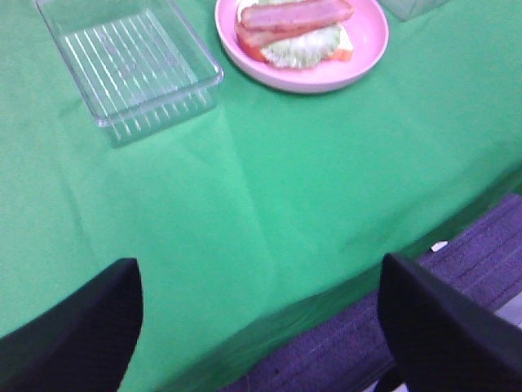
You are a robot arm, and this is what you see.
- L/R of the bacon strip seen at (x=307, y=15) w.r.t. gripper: right
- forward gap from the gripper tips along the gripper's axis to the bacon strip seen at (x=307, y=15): 0.42 m
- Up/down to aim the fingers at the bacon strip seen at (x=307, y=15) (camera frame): up
